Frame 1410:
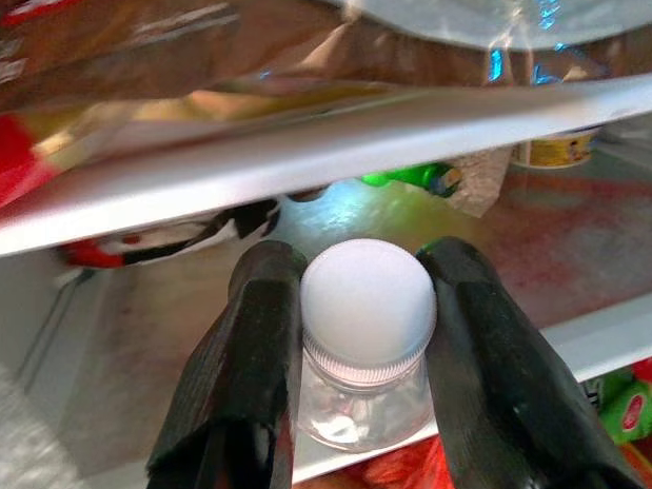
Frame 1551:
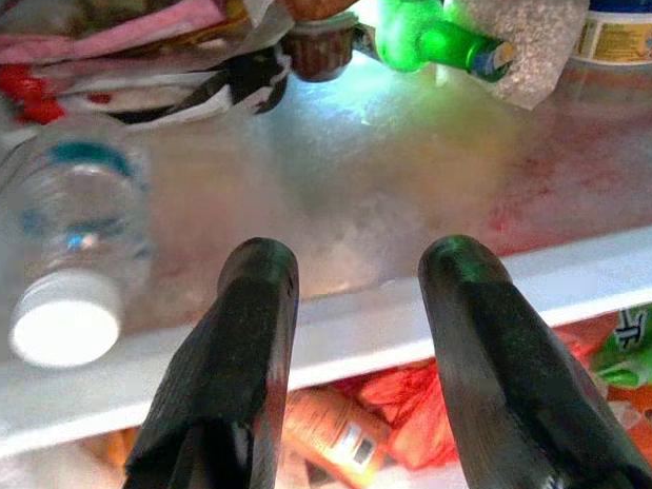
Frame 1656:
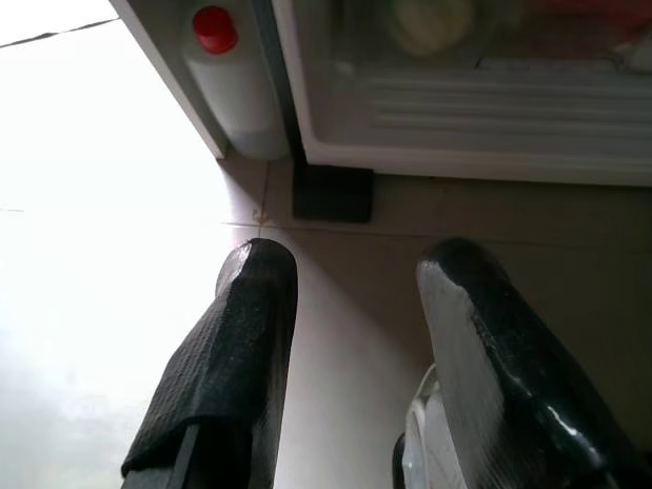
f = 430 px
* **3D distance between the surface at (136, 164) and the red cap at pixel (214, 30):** 34 cm
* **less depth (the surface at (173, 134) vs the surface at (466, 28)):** The surface at (466, 28)
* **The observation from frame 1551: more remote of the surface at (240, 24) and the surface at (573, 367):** The surface at (240, 24)
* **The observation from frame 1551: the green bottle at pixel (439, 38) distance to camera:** 33 cm
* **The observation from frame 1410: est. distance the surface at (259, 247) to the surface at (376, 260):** 3 cm
